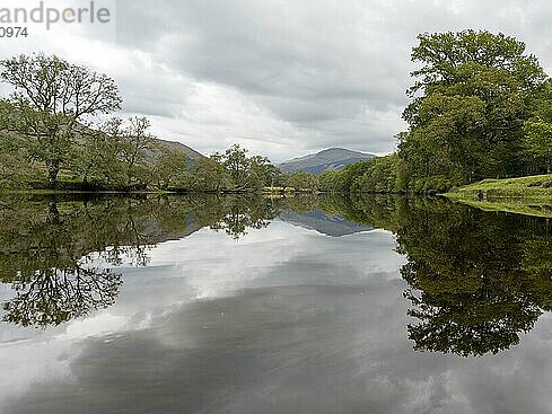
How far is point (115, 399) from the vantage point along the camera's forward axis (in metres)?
4.23

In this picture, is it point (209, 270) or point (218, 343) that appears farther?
point (209, 270)

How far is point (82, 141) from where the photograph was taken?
68239mm

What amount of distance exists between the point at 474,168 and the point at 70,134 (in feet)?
187

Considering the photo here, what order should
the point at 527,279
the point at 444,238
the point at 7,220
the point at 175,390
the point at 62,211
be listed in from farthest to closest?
the point at 62,211 > the point at 7,220 > the point at 444,238 > the point at 527,279 > the point at 175,390

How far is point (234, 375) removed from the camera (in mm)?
4757

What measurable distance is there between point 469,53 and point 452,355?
216 ft

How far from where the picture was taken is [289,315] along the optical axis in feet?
23.2

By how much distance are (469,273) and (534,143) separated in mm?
50043

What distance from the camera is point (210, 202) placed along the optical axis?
58.5 meters

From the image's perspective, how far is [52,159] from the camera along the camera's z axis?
58.0 meters

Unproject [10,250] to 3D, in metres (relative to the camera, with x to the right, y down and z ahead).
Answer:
(-7.98, 1.32, 13.15)

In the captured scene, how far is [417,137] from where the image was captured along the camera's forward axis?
58.9 metres

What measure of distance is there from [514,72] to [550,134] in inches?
615

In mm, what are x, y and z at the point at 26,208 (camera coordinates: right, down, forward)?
(-18717, 85, 32756)

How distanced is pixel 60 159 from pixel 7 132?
24.6 feet

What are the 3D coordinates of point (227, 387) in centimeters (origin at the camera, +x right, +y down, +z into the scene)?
(-50, 186, 446)

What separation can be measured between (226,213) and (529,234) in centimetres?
2296

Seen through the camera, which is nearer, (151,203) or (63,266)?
(63,266)

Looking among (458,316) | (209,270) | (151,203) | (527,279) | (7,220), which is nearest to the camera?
(458,316)

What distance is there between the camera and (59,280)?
30.5ft

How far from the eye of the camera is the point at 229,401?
13.7 feet

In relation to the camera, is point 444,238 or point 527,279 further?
point 444,238
